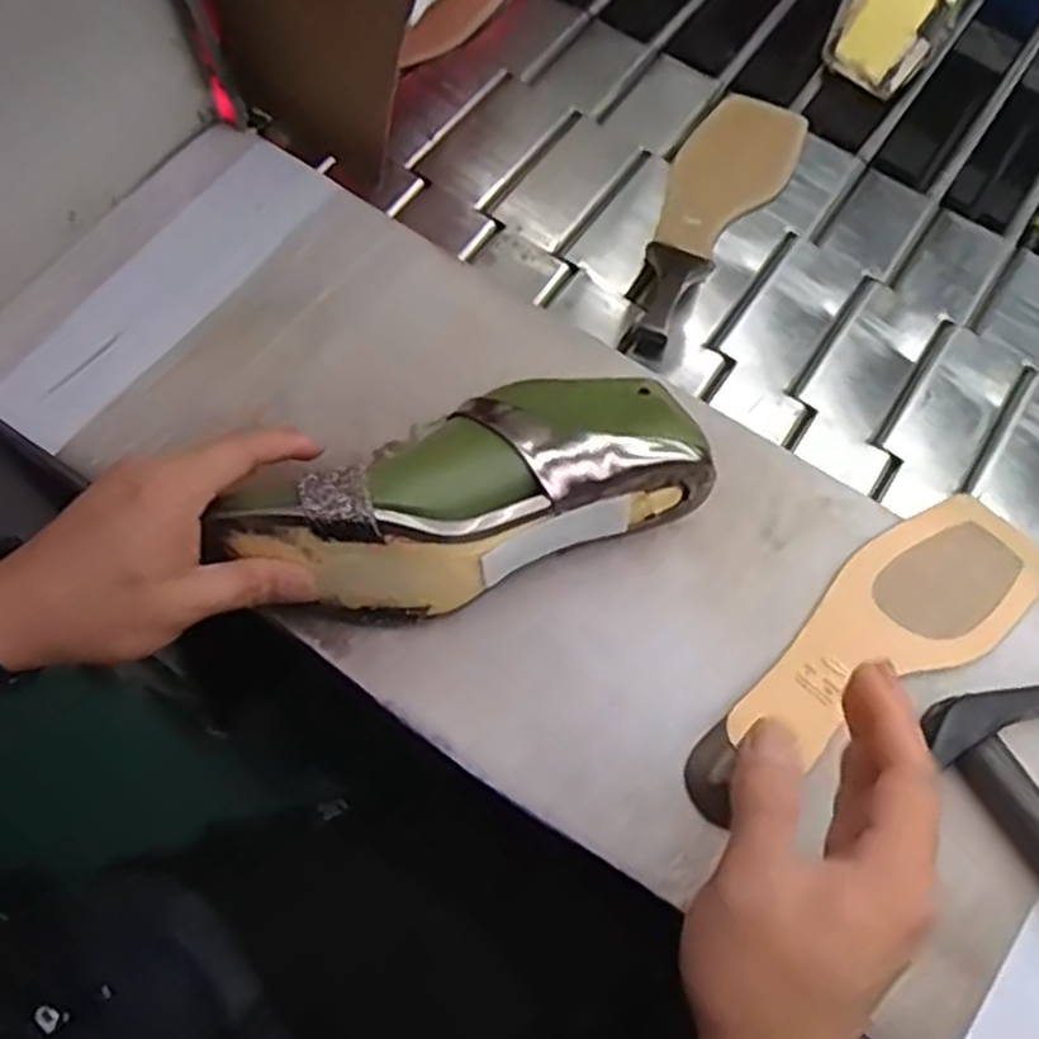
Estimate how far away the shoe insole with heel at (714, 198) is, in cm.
62.6
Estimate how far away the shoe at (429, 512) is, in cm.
44.9
